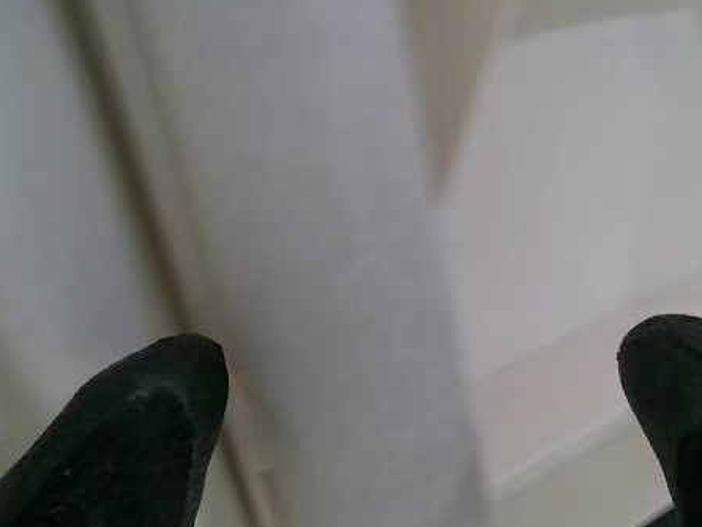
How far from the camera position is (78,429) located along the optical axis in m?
0.068

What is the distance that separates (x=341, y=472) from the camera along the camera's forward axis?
0.108 m

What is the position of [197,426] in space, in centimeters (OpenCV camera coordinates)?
(-2.1, 2.2, 8.6)

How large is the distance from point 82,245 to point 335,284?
38 mm

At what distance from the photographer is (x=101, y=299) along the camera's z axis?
0.103 m

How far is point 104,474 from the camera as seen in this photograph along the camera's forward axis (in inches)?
2.72

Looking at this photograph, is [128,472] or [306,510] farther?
[306,510]

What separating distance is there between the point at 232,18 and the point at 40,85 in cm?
3.1

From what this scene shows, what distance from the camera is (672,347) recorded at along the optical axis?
0.286 ft

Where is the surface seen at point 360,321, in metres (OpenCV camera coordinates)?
(0.001, 0.008, 0.092)

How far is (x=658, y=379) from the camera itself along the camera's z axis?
89 mm

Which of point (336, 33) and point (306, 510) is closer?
point (336, 33)

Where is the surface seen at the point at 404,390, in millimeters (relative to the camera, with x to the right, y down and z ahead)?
(8, 19, 95)

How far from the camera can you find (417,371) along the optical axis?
0.305 ft

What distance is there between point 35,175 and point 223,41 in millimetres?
34

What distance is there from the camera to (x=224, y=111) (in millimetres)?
79

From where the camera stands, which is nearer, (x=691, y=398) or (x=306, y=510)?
(x=691, y=398)

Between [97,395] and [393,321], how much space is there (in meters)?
0.040

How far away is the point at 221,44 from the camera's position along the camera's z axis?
7.6cm

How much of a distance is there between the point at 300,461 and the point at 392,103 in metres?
0.061
